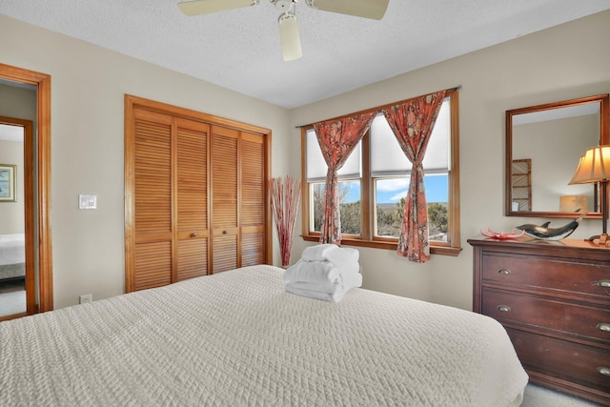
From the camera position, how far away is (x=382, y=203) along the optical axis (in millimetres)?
3023

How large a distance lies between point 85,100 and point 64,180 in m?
0.65

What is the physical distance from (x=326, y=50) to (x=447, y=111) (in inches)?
48.1

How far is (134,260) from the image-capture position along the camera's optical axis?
2469mm

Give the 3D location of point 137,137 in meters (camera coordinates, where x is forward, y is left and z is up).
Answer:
(2.52, 1.51, 0.60)

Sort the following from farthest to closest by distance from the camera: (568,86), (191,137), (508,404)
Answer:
1. (191,137)
2. (568,86)
3. (508,404)

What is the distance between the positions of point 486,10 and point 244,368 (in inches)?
98.1

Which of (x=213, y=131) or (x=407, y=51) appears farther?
(x=213, y=131)

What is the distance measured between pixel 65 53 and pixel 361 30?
7.39 feet

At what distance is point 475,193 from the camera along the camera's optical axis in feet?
7.75

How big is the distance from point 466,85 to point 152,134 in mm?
2860

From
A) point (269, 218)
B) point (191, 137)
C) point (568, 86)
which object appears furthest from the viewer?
point (269, 218)

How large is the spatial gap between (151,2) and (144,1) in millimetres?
38

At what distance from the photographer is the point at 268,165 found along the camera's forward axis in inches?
140

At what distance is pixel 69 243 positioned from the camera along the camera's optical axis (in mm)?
2127

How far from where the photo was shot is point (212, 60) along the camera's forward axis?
8.23 ft

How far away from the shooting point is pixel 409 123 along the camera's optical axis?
2.65 metres

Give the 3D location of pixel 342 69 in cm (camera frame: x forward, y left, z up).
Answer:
(266, -36, 129)

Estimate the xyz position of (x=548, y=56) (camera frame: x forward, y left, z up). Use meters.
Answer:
(2.06, -1.81, 1.09)

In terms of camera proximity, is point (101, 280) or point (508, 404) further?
point (101, 280)

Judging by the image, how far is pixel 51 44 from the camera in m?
2.06

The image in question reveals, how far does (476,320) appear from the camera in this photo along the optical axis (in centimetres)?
123

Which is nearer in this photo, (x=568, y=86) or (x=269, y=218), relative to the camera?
(x=568, y=86)
